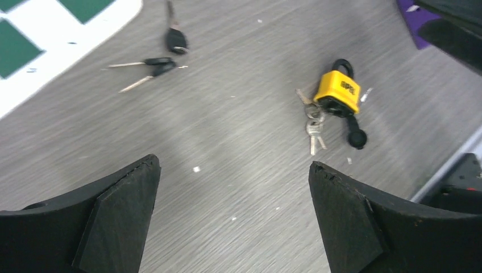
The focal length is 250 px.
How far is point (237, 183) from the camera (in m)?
0.250
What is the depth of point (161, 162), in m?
0.225
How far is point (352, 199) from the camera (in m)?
0.094
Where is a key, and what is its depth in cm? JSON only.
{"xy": [176, 41], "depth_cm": 22.6}
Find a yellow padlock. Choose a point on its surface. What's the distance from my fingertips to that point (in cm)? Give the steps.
Where the fingertips would meet: at (235, 167), depth ~ 14.9 cm
Yellow padlock: at (337, 96), depth ~ 26.1 cm
Forward = object depth - fingertip depth = 26.1 - 14.9 = 11.2 cm
Right of the fingertips ~ 10.6 cm
Down from the fingertips ~ -6.1 cm
Distance = sqrt(forward**2 + right**2 + down**2) = sqrt(11.2**2 + 10.6**2 + (-6.1)**2) = 16.6 cm
